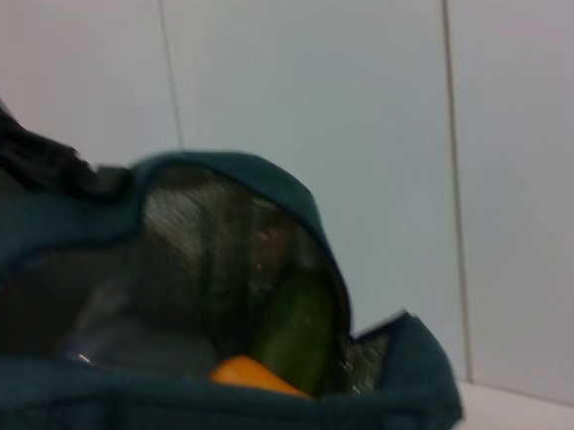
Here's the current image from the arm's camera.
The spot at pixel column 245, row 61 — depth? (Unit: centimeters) About 59.9 cm.
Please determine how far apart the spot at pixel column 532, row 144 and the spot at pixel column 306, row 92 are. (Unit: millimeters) About 213 mm.
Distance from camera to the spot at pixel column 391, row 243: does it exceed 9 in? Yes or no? Yes.
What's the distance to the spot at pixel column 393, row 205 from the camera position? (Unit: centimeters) About 50.3 cm.
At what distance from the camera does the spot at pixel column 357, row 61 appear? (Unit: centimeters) About 50.2 cm.
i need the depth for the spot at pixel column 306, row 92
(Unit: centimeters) About 54.9 cm.
